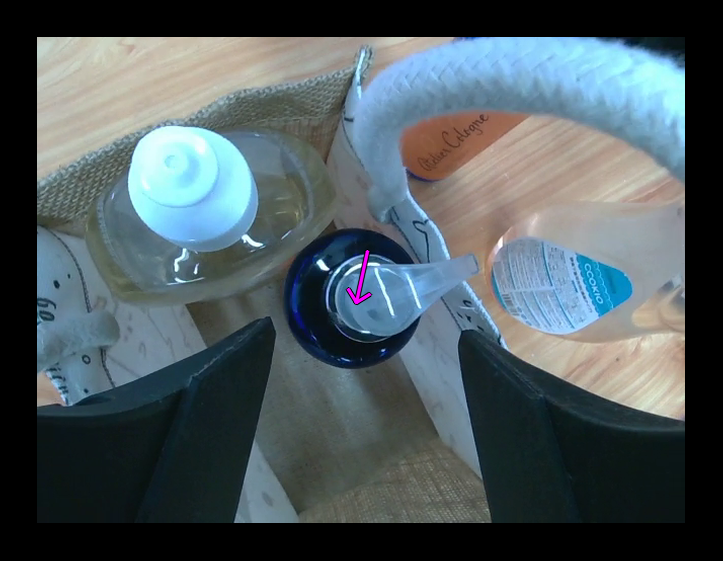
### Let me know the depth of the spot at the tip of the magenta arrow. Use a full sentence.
The image puts the spot at the tip of the magenta arrow at a depth of 114 millimetres.

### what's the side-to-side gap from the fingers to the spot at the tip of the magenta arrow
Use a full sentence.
The arm's lateral step to align the jaws with the spot at the tip of the magenta arrow is 2 millimetres to the left.

